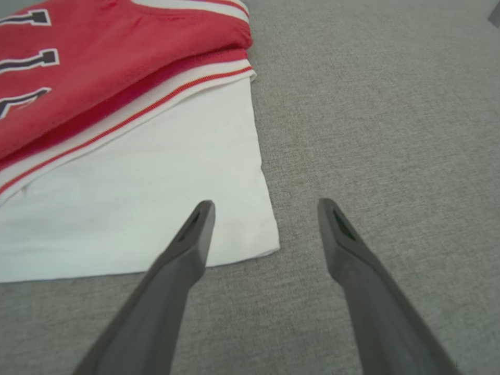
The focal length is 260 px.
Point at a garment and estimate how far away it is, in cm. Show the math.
Position in the image: (92, 219)
Edge pixels: (2, 205), (260, 164)
Span in pixels = √((260 − 2)² + (205 − 164)²) = 261 px
Real span ≈ 12.7 cm
Distance = focal length × real span ÷ span in pixels = 260 × 12.7 ÷ 261 = 12.7 cm
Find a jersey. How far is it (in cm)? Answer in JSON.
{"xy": [33, 77], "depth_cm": 15.9}
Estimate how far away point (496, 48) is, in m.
0.215
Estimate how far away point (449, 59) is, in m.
0.200
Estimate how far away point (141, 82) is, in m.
0.154
